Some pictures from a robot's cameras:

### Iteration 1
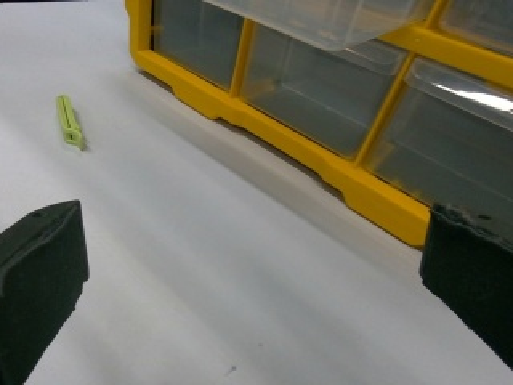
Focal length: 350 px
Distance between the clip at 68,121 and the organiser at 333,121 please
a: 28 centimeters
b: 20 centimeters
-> b: 20 centimeters

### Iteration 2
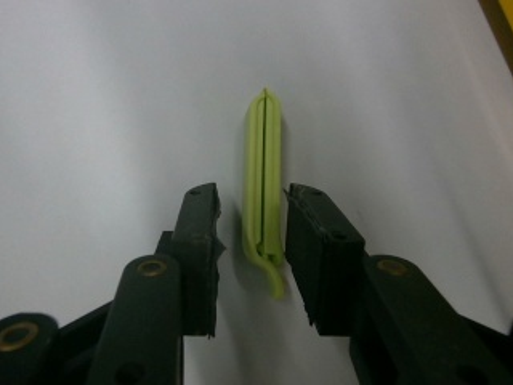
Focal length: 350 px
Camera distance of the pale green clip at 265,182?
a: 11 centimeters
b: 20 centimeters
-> a: 11 centimeters
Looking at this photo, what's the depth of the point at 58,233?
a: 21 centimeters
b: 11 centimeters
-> b: 11 centimeters
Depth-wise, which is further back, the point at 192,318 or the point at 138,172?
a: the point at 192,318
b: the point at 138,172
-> b: the point at 138,172
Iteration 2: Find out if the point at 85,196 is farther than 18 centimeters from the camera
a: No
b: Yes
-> a: No

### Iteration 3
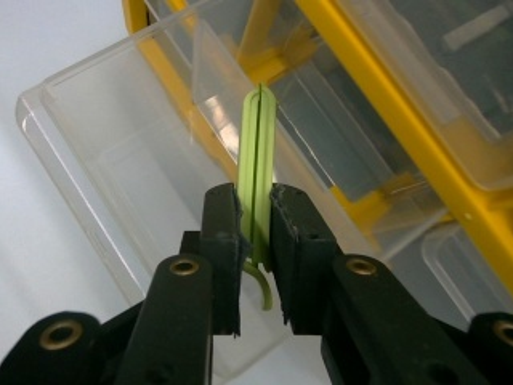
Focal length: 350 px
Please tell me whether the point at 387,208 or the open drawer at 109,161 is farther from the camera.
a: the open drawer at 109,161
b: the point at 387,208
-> a: the open drawer at 109,161
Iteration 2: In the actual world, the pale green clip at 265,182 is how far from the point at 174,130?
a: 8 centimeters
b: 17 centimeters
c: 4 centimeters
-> c: 4 centimeters
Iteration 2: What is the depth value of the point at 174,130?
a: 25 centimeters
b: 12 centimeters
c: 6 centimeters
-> b: 12 centimeters
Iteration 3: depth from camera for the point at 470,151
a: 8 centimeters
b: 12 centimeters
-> b: 12 centimeters
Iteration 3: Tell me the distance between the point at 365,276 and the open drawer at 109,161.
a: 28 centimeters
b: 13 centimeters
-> a: 28 centimeters
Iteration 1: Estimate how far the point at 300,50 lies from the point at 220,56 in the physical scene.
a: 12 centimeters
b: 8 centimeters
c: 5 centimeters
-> b: 8 centimeters
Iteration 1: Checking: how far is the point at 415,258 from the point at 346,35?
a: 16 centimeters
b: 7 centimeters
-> a: 16 centimeters
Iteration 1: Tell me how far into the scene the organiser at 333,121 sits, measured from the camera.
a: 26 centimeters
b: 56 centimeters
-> a: 26 centimeters
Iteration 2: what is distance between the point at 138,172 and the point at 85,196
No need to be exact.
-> 2 centimeters
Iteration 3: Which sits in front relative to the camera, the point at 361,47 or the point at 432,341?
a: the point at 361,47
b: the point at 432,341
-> b: the point at 432,341
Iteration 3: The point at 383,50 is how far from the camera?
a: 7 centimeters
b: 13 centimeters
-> b: 13 centimeters
